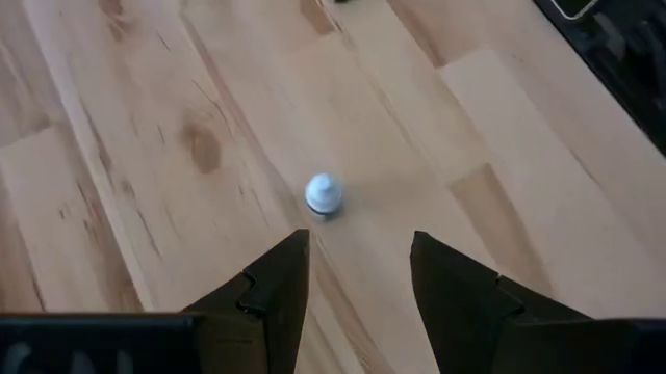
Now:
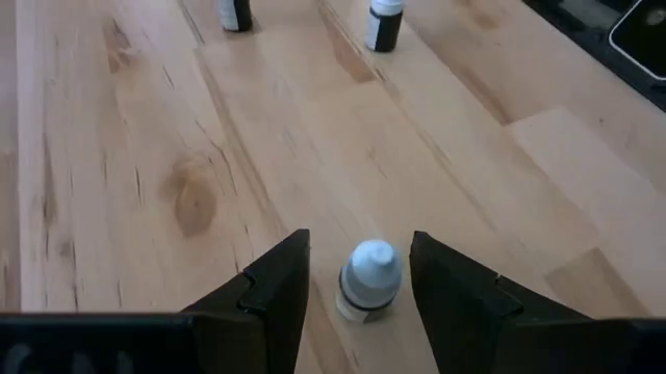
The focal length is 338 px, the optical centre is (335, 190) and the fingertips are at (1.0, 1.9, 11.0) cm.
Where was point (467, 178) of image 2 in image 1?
[403, 116]
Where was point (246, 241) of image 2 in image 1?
[246, 173]
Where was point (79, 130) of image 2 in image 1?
[106, 96]
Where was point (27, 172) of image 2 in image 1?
[80, 134]
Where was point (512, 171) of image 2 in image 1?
[438, 108]
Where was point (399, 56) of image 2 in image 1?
[355, 6]
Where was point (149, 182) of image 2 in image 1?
[169, 134]
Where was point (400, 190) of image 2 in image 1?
[352, 130]
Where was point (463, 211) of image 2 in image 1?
[397, 143]
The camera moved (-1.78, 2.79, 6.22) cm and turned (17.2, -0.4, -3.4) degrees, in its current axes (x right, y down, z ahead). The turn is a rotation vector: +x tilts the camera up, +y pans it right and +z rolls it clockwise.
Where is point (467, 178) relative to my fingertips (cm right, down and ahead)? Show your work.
Same point in image 1: (403, 116)
Lens distortion: small
Without the rotation = (403, 116) rotated by (-17.2, 0.4, 3.4) degrees = (405, 223)
Shift in x = 405 − 467 = -62 px
Pixels from centre = 405 − 335 = 70 px
Depth = (focal length × move right − pixels from centre × move ahead) ÷ shift = (338 × (-1.78) − 70 × 6.22) ÷ (-62) = (-601.64 − 435.4) ÷ (-62) = -1037.04 ÷ (-62) = 16.7 cm
Right of the camera = (x − centre x) × depth ÷ focal length = (467 − 335) × 16.7 ÷ 338 = 6.5 cm
Down from the camera = (y − centre y) × depth ÷ focal length = (178 − 190) × 16.7 ÷ 338 = -0.6 cm
From the fingertips = (right, down, depth) − fingertips = (6.5, -0.6, 16.7) − (1.0, 1.9, 11.0) = (5.5, -2.5, 5.7) cm
Between the fingers? no
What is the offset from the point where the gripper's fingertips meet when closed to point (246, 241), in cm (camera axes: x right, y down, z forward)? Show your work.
Same point in image 1: (246, 173)
Lens distortion: small
Without the rotation = (246, 173) rotated by (-17.2, 0.4, 3.4) degrees = (244, 271)
Shift in y = 271 − 241 = 30 px
Pixels from centre = 271 − 190 = 81 px
Depth = (focal length × move down − pixels from centre × move ahead) ÷ shift = (338 × 2.79 − 81 × 6.22) ÷ 30 = (943.02 − 503.82) ÷ 30 = 439.2 ÷ 30 = 14.6 cm
Right of the camera = (x − centre x) × depth ÷ focal length = (246 − 335) × 14.6 ÷ 338 = -3.8 cm
Down from the camera = (y − centre y) × depth ÷ focal length = (241 − 190) × 14.6 ÷ 338 = 2.2 cm
From the fingertips = (right, down, depth) − fingertips = (-3.8, 2.2, 14.6) − (1.0, 1.9, 11.0) = (-4.8, 0.3, 3.6) cm
Between the fingers? no
